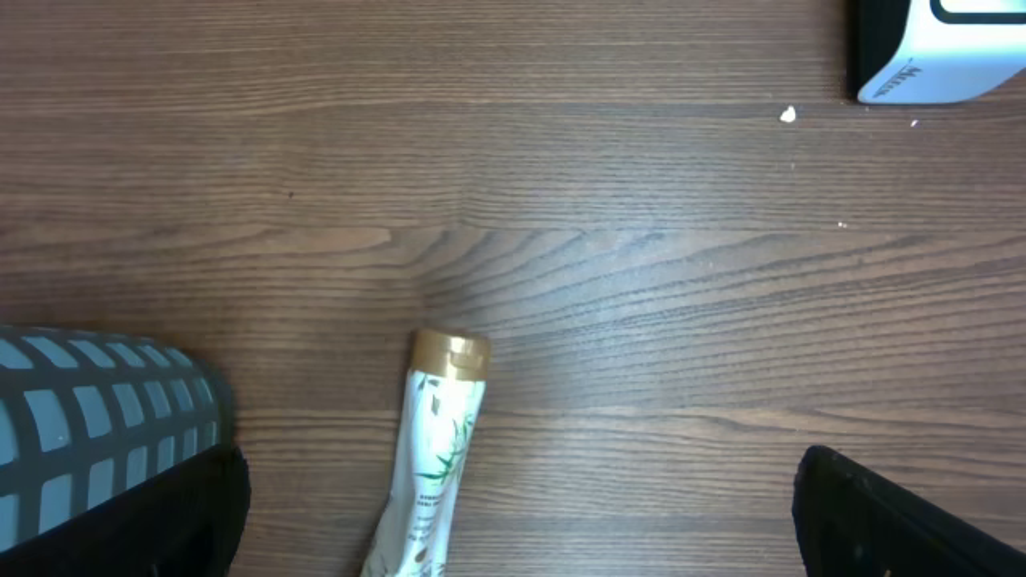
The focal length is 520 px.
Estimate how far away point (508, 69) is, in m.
0.36
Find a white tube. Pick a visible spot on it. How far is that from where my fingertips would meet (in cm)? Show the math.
Where the fingertips would meet: pixel (511, 474), depth ≈ 9.5 cm
White tube: pixel (451, 355), depth ≈ 30.2 cm
Ahead = object depth - fingertip depth = 30.2 - 9.5 = 20.7 cm
Right of the fingertips ≈ -3.7 cm
Down from the fingertips ≈ 0.4 cm
Distance = √(ahead² + right² + down²) = √(20.7² + (-3.7)² + 0.4²) = 21.0 cm
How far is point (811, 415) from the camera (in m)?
0.35
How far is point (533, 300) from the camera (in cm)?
35.2
